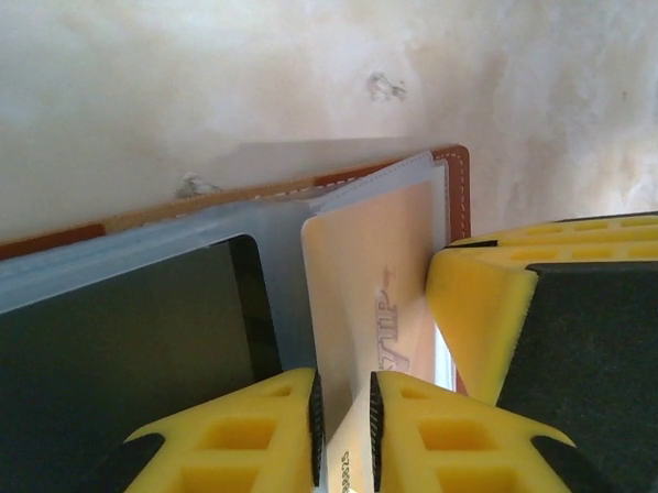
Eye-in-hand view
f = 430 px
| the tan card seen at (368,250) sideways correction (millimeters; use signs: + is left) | -5 |
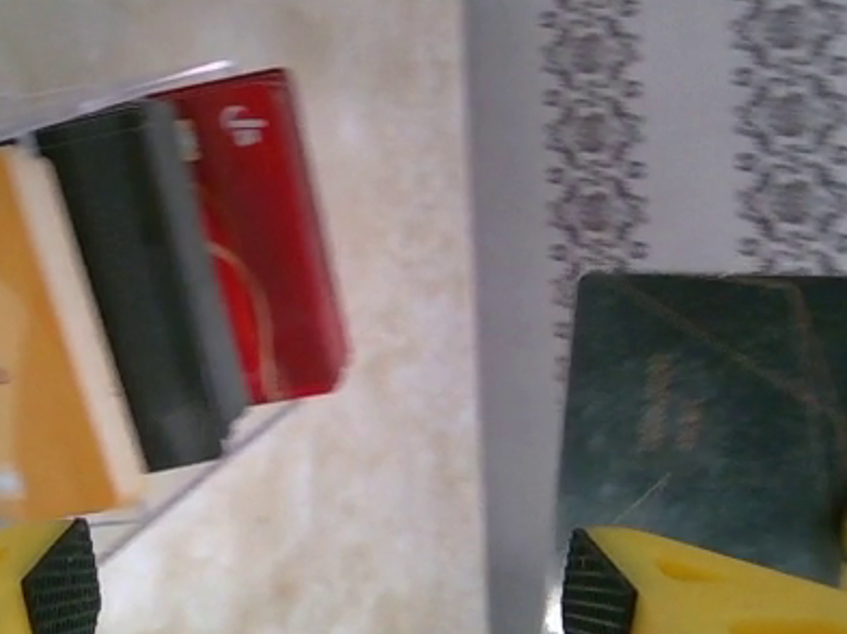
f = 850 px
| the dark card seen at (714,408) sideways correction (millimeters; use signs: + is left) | -58 |
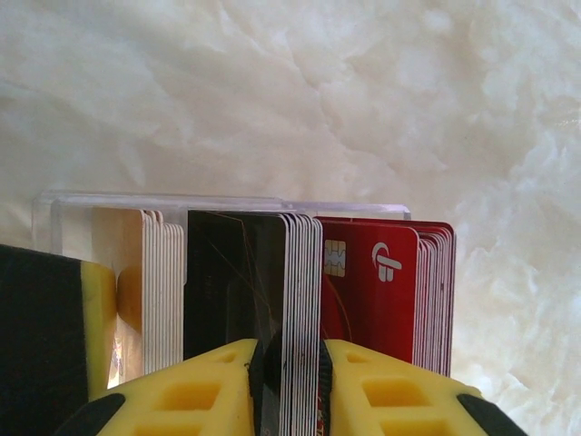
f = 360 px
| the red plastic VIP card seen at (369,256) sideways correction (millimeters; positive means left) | -22 |
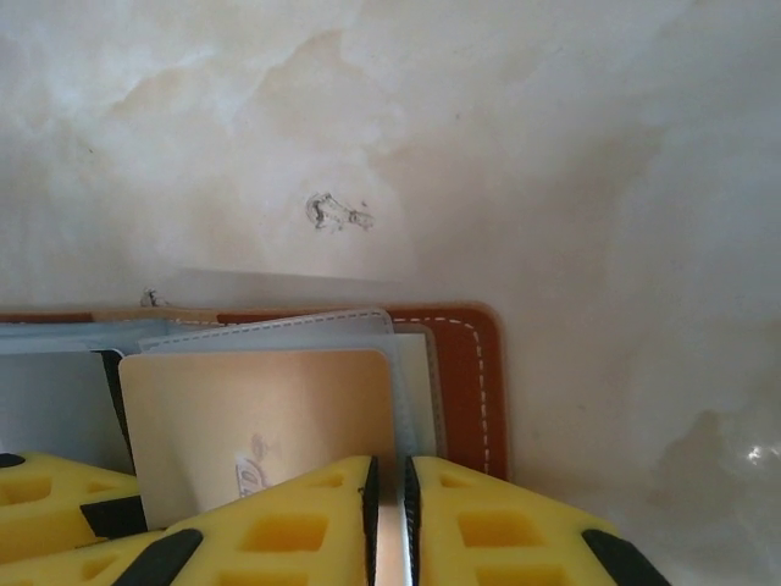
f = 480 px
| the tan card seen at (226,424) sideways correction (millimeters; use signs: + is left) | 34 |
